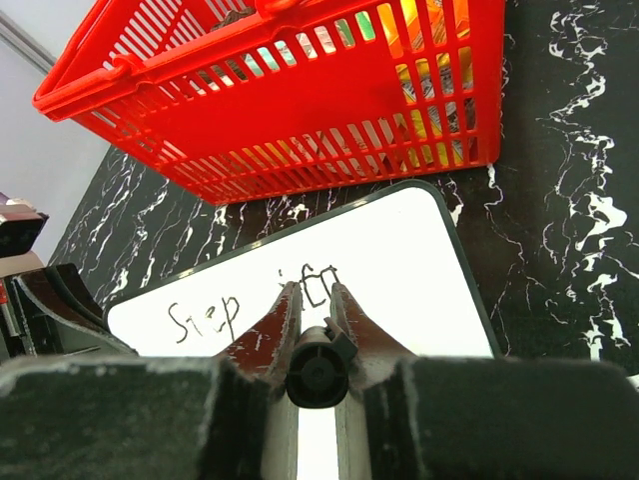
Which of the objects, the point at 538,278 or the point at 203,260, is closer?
the point at 538,278

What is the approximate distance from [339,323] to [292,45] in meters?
0.24

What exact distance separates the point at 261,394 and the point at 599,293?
0.34 m

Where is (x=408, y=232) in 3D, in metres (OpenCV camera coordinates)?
(0.056, -0.008, 0.259)

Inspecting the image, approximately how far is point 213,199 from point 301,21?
32.2 centimetres

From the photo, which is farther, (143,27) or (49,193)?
(49,193)

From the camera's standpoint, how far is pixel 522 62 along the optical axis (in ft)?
1.46

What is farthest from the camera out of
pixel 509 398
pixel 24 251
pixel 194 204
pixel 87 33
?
pixel 194 204

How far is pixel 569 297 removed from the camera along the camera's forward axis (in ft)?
1.02

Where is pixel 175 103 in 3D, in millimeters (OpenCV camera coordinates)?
(-137, -130, 358)

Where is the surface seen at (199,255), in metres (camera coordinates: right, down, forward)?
(-0.170, 0.015, 0.535)

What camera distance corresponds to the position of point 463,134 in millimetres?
350

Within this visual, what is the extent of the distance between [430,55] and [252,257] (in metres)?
0.20

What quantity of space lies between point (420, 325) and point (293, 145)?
22.8 centimetres

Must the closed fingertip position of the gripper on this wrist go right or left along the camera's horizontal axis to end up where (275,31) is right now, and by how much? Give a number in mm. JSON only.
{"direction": "left", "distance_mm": 31}

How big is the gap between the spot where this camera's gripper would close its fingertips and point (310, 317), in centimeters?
13.7

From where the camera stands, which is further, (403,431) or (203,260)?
(203,260)

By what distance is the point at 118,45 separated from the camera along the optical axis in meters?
0.47

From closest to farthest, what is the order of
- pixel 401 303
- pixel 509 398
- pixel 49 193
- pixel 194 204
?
pixel 509 398 → pixel 401 303 → pixel 194 204 → pixel 49 193

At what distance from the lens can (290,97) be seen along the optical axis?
1.099 ft

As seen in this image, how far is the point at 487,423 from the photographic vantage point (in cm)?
3.1

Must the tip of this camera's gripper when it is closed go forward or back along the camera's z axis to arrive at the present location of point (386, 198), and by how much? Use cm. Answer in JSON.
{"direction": "forward", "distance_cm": 11.4}

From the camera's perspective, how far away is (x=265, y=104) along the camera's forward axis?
0.35 metres

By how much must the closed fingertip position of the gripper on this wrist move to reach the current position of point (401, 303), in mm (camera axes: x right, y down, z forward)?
(54, 20, 114)

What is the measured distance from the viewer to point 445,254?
0.829ft

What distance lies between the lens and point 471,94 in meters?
0.31

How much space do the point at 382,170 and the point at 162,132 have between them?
233mm
